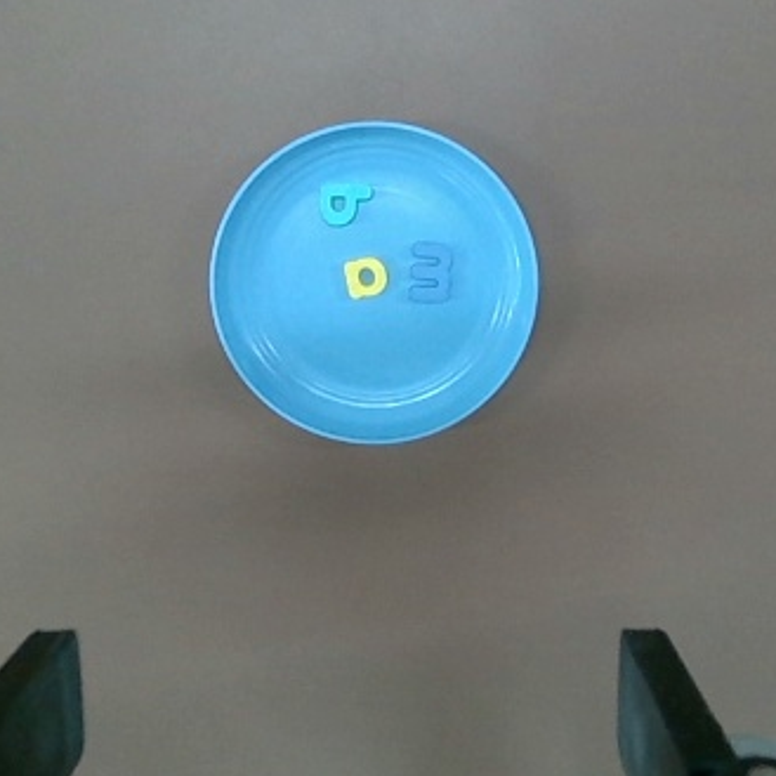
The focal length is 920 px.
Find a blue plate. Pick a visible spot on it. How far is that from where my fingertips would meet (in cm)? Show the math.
Where the fingertips would meet: at (353, 650), depth ≈ 16.4 cm
Blue plate: at (373, 272), depth ≈ 56.6 cm
Ahead = object depth − fingertip depth = 56.6 − 16.4 = 40.2 cm
Right of the fingertips ≈ -1.2 cm
Down from the fingertips ≈ -8.2 cm
Total distance = √(ahead² + right² + down²) = √(40.2² + (-1.2)² + (-8.2)²) = 41.0 cm
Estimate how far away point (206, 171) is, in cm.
55.8
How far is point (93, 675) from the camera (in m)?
0.619
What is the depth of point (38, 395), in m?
0.581
